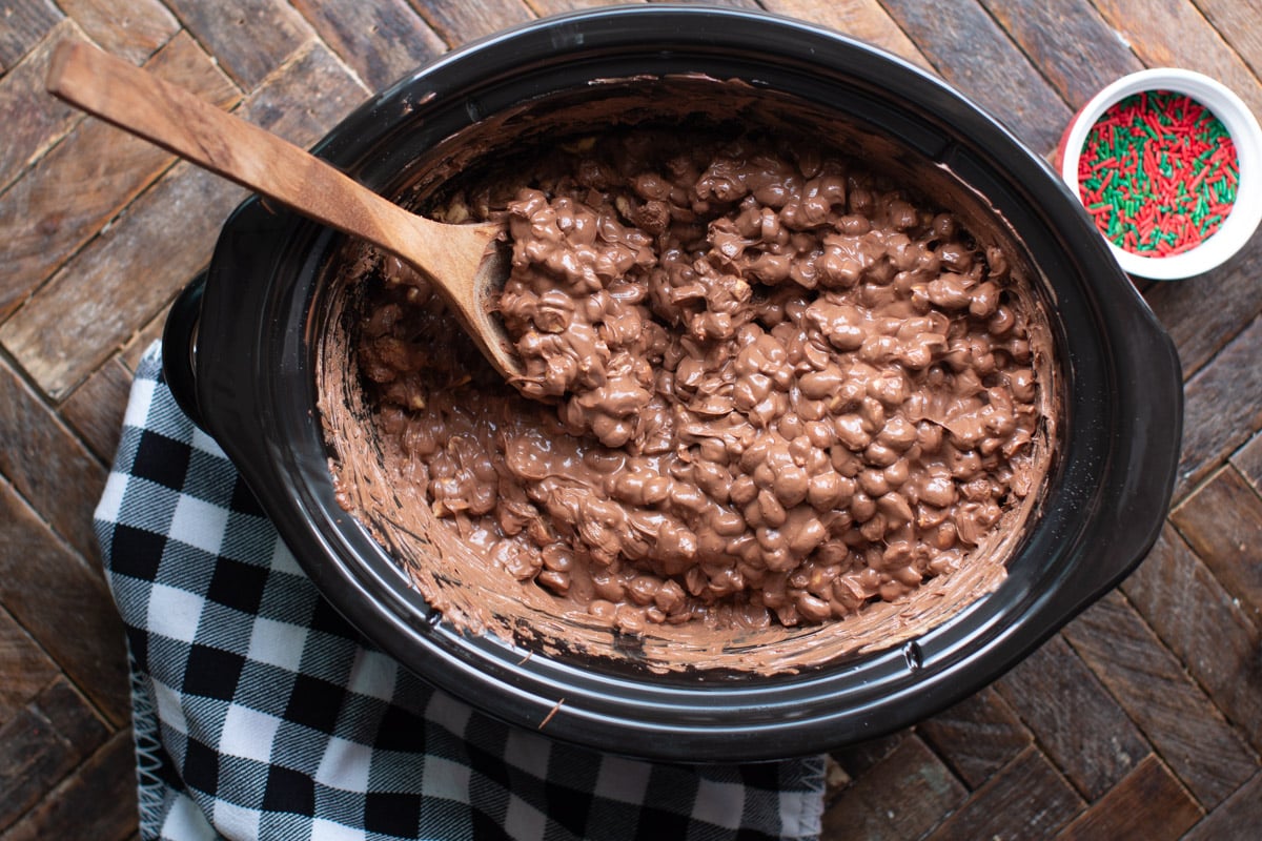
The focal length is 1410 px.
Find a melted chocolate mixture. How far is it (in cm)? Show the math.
Pixel: (717, 386)
Edges: (364, 371), (1045, 402)
Span in pixels = sqrt((1045 - 364)**2 + (402 - 371)**2) = 682 px
Actual span ~ 30.0 cm
Distance from the camera = focal length * actual span / span in pixels = 1410 * 30.0 / 682 = 62.0 cm
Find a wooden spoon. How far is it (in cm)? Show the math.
Pixel: (294, 182)
Edges: (56, 53), (522, 371)
Span in pixels = sqrt((522 - 56)**2 + (371 - 53)**2) = 564 px
Actual span ~ 20.2 cm
Distance from the camera = focal length * actual span / span in pixels = 1410 * 20.2 / 564 = 50.5 cm
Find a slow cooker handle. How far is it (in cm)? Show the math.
Pixel: (183, 348)
Edges: (182, 410), (197, 275)
Span in pixels = sqrt((197 - 182)**2 + (410 - 275)**2) = 136 px
Actual span ~ 5.8 cm
Distance from the camera = focal length * actual span / span in pixels = 1410 * 5.8 / 136 = 60.1 cm
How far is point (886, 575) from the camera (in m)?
0.63
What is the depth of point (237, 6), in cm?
70.8
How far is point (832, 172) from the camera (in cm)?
61.6
